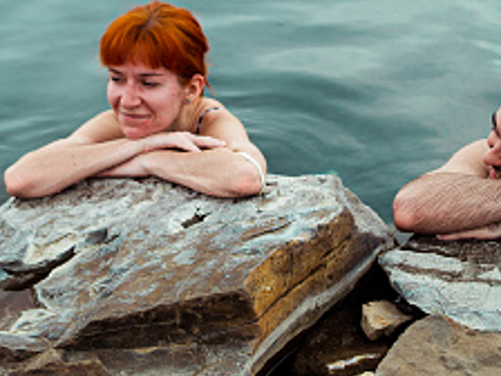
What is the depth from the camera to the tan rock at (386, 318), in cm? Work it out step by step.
Edge pixels: (360, 318), (412, 318)
Real span across the view: about 21.3 cm
Span in pixels = 412 - 360 = 52 px
Focal length: about 970 px
Depth = focal length * real span / span in pixels = 970 * 21.3 / 52 = 397.3 cm
